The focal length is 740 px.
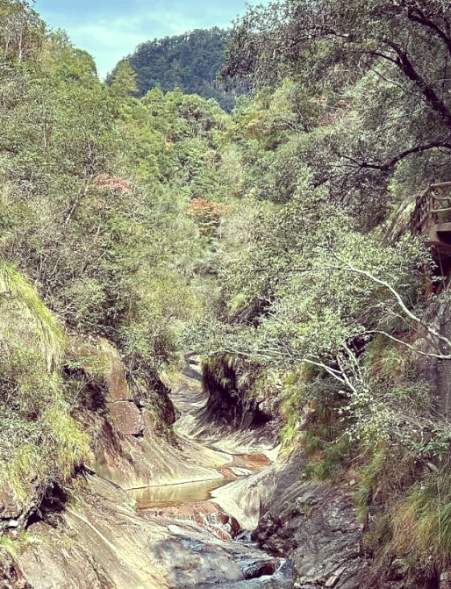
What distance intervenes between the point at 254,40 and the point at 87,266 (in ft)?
59.3

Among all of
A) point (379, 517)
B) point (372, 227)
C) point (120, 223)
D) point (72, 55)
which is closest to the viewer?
point (379, 517)

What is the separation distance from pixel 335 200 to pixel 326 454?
905cm

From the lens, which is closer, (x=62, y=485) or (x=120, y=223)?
(x=62, y=485)

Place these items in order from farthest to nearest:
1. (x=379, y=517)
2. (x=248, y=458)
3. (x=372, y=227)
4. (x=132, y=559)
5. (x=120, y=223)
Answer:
(x=248, y=458) → (x=120, y=223) → (x=372, y=227) → (x=132, y=559) → (x=379, y=517)

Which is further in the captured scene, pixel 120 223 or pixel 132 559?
pixel 120 223

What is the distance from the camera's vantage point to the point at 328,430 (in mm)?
28127

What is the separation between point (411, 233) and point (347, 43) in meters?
4.60

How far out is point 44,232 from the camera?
31.6 metres

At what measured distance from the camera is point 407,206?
968 inches

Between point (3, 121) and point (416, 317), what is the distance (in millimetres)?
21833

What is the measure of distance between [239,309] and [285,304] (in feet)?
86.2

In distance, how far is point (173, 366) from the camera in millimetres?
43318

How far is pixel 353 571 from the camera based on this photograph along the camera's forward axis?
807 inches

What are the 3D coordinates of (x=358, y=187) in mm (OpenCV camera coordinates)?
(3833, -2990, 22140)

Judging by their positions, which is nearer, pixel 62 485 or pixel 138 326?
pixel 62 485

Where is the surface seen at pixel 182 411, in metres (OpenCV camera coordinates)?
(-3.59, 9.86, 61.24)

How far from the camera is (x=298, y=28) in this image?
57.9ft

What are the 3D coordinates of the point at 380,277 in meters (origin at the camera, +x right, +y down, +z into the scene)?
(3.24, -0.30, 15.76)

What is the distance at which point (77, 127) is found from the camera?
35448 millimetres

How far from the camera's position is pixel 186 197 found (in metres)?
72.2

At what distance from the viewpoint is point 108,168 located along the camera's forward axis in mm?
36420

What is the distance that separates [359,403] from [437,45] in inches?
365
